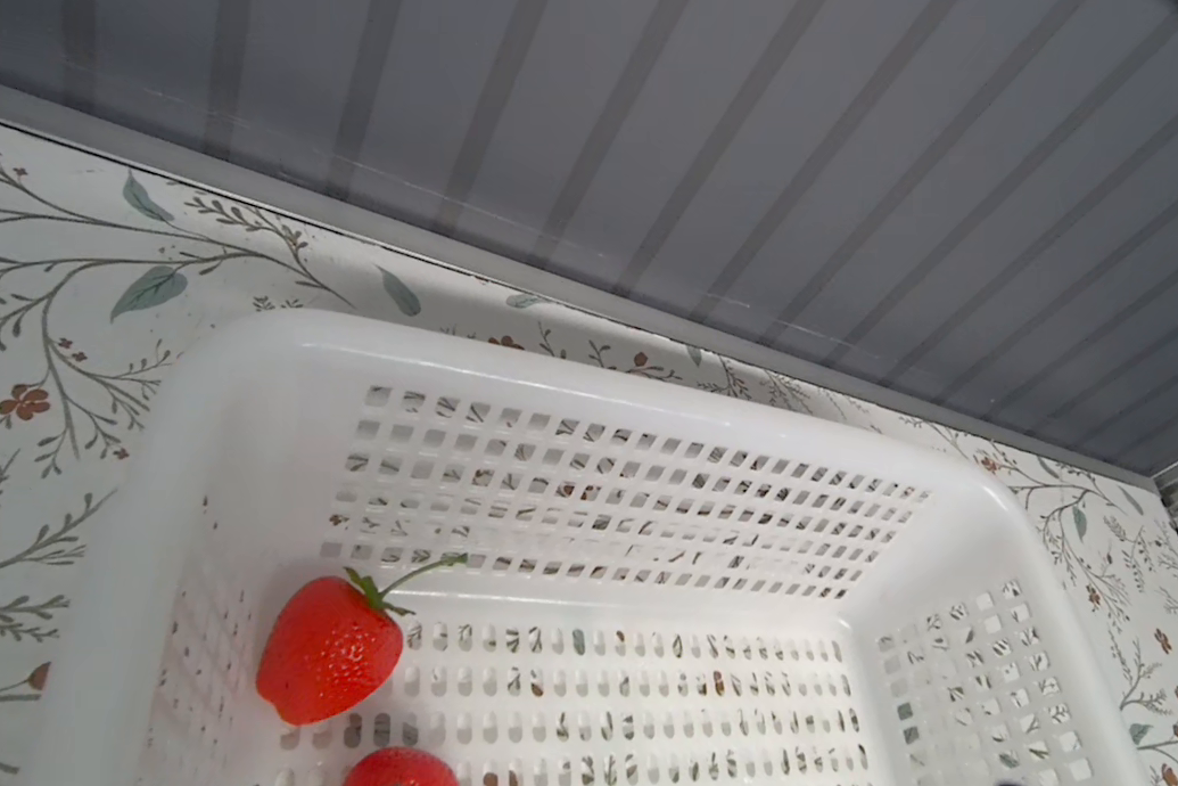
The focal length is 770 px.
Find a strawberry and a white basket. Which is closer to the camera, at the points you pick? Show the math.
Strawberry: at (334, 648), depth ~ 24.4 cm
White basket: at (735, 671), depth ~ 35.6 cm
Comparison: 24.4 < 35.6
Closer: strawberry
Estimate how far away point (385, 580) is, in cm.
29.2
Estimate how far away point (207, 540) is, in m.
0.195
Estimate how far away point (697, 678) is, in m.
0.344
